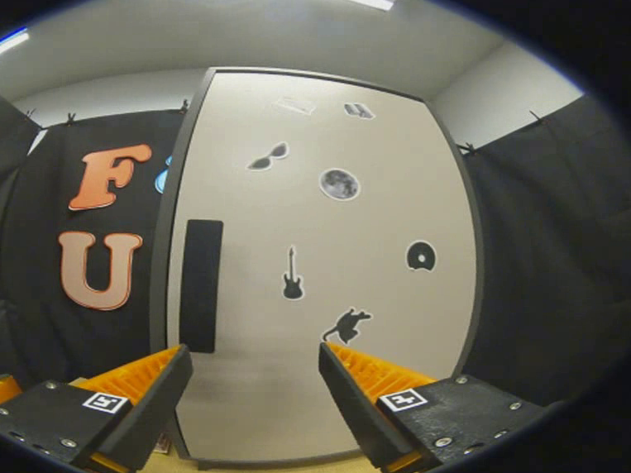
I need to know which of the point at (381, 179) and the tall pale cabinet door seen at (260, 215) is farther from the camera. Answer in JSON. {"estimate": "point at (381, 179)"}
how far apart the point at (383, 383) and the tall pale cabinet door seen at (260, 215)
Give it in cm. Answer in JSON. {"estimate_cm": 21.3}
Find the distance between the point at (383, 328) and the point at (314, 177). Give it in cm. Answer in JSON. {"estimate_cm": 20.6}
The point at (341, 291) — depth, in cm? Answer in JSON. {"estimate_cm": 26.6}
Compute the norm of the vector from the point at (369, 179) to the point at (250, 352). Give it in cm. Answer in JSON. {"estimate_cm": 26.0}
I'm trying to figure out if the point at (369, 179) or the point at (383, 328) is closer to the camera. Which? Answer in JSON. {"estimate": "point at (383, 328)"}
